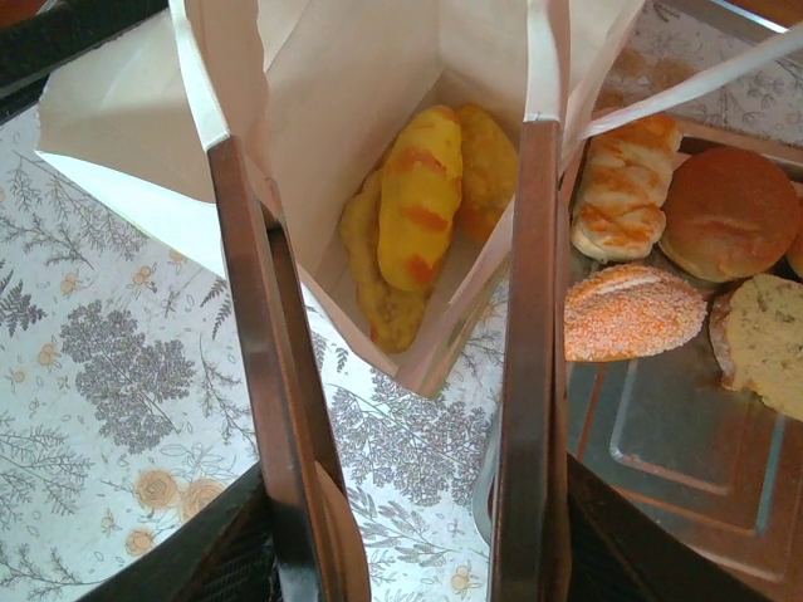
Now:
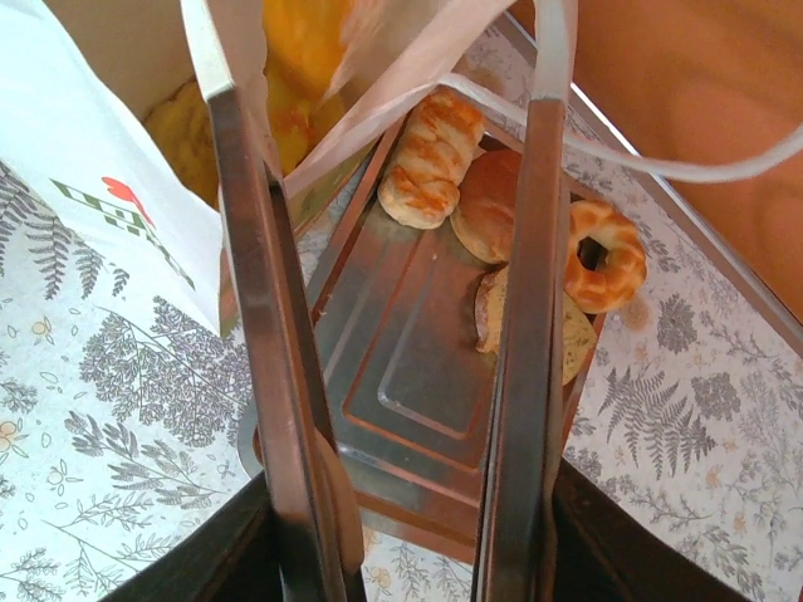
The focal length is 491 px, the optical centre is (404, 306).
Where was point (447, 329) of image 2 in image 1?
[676, 367]
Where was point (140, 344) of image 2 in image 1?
[365, 414]
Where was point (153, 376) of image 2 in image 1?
[380, 441]
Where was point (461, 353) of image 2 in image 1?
[703, 393]
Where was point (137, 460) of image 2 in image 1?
[377, 520]
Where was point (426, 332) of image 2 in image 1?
[650, 373]
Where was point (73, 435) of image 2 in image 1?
hidden
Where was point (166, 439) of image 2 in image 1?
[398, 499]
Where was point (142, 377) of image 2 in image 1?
[371, 443]
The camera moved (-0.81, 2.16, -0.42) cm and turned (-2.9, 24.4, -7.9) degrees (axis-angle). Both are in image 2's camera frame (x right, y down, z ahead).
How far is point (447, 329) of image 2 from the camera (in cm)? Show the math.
In image 1: (676, 367)
Lens distortion: small
With the camera's turn undone = (676, 367) rotated by (2.9, -24.4, 7.9) degrees = (436, 355)
Disparity in y = 355 - 329 = 26 px
Pixels from centre = 355 - 306 = 49 px
Depth = (focal length * move down - pixels from centre * move ahead) / disparity = (491 * 2.16 - 49 * (-0.42)) / 26 = (1060.56 - (-20.58)) / 26 = 1081.14 / 26 = 41.6 cm
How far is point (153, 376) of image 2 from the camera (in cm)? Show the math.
In image 1: (380, 441)
Lens distortion: small
With the camera's turn undone = (380, 441) rotated by (2.9, -24.4, 7.9) degrees = (134, 409)
Disparity in y = 409 - 376 = 33 px
Pixels from centre = 409 - 306 = 103 px
Depth = (focal length * move down - pixels from centre * move ahead) / disparity = (491 * 2.16 - 103 * (-0.42)) / 33 = (1060.56 - (-43.26)) / 33 = 1103.82 / 33 = 33.4 cm
